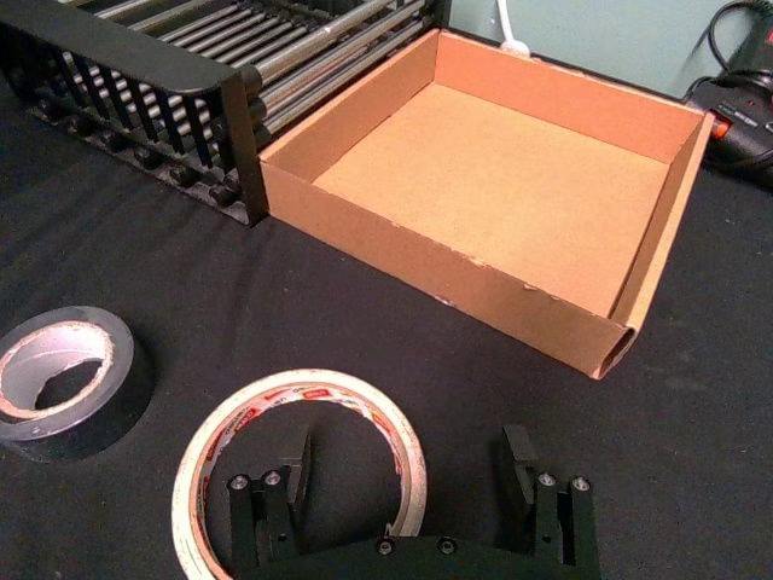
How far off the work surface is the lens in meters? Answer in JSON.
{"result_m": 0.190}
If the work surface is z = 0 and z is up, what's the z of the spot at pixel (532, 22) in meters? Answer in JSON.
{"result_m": 0.020}
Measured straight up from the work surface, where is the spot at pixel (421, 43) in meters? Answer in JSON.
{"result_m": 0.039}
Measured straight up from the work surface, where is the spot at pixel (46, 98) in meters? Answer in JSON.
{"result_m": 0.016}
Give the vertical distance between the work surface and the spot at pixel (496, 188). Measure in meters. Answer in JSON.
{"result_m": 0.000}
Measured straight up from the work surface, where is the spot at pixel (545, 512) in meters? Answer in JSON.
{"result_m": 0.054}
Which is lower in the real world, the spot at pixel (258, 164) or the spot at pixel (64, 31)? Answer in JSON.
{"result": "spot at pixel (258, 164)"}
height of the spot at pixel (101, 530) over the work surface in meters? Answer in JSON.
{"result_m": 0.000}
